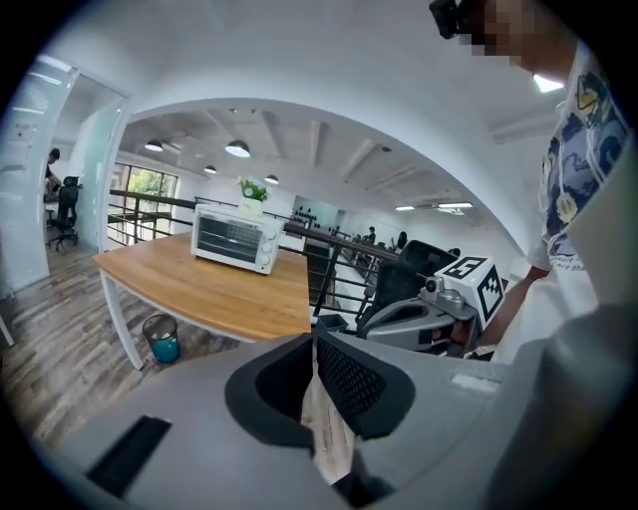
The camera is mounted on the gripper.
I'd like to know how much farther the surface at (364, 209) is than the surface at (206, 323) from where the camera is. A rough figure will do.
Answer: 19 feet farther.
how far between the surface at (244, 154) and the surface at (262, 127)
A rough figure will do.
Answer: ~5 feet
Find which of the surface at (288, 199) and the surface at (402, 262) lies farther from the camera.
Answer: Looks like the surface at (288, 199).
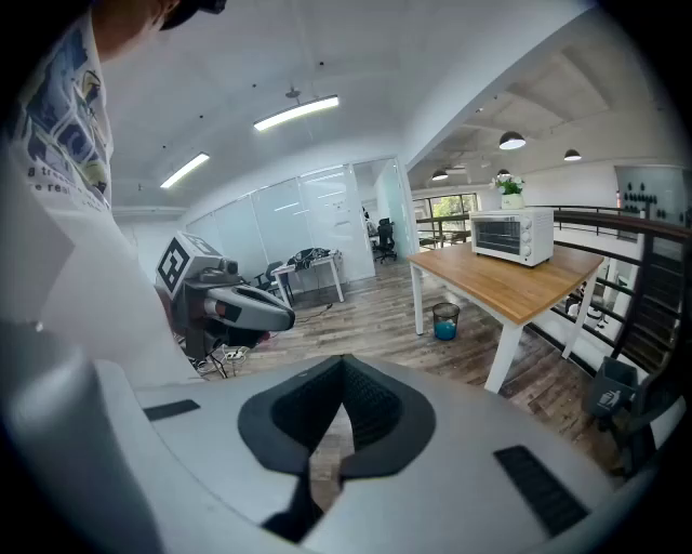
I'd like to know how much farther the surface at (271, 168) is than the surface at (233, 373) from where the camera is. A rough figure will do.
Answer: 5 feet farther.
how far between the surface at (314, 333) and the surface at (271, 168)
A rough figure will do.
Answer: ~11 feet
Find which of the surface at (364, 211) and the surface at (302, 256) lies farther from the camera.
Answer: Looks like the surface at (364, 211).
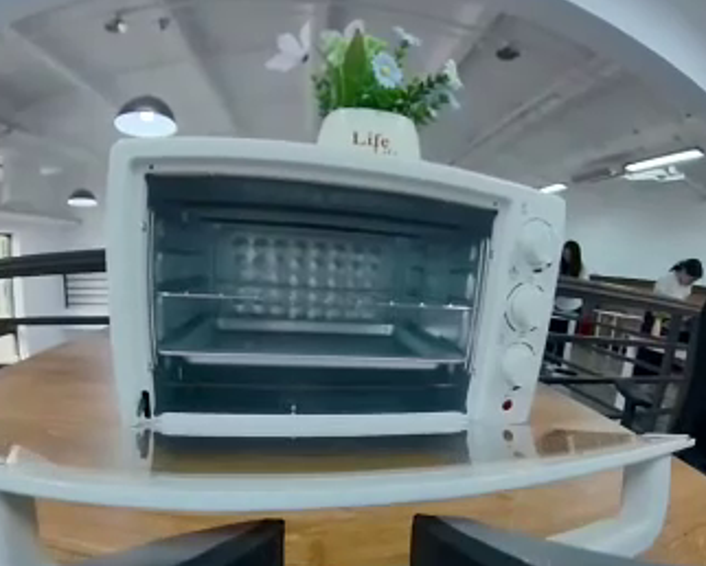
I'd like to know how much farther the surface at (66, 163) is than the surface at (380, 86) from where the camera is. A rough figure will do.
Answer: 14 feet farther.
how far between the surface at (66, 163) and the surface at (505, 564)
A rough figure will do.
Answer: ~23 feet
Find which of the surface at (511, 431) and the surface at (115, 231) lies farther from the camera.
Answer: Looks like the surface at (511, 431).
